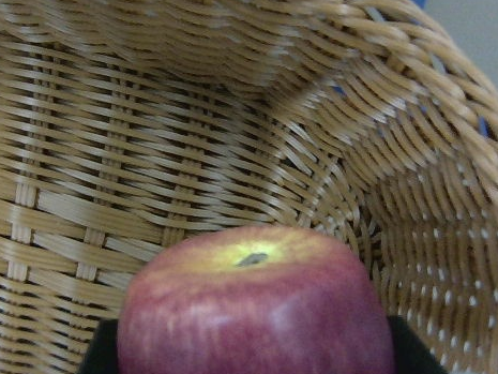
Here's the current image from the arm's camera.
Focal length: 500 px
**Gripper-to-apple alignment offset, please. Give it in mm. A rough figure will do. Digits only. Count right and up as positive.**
-4, 25

